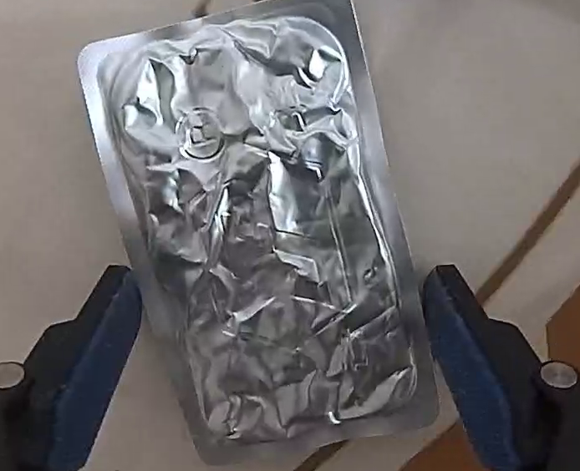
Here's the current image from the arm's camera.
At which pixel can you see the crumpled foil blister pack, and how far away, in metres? (260, 222), 0.12 m
